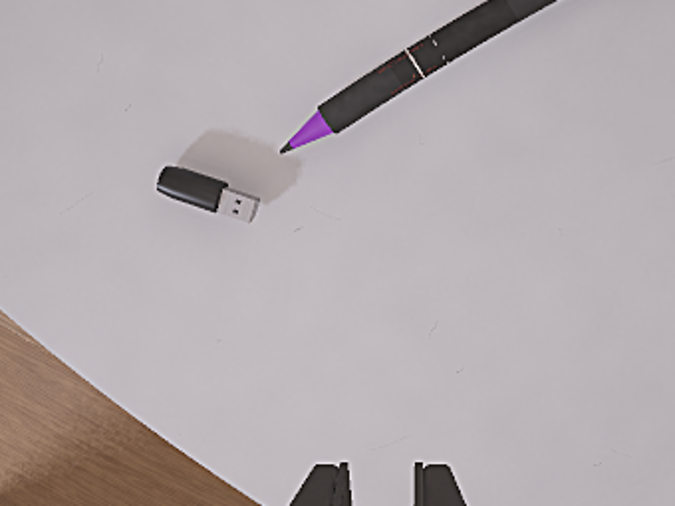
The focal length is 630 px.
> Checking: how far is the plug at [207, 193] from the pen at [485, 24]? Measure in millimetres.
Just about 101 millimetres.
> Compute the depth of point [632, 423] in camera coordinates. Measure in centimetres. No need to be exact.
Its depth is about 22 centimetres.
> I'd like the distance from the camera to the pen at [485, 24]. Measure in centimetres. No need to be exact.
About 18 centimetres.
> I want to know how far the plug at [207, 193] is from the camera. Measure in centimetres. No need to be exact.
It's about 20 centimetres away.
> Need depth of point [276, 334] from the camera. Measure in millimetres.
Depth: 228 millimetres.
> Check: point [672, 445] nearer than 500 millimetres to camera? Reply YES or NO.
YES
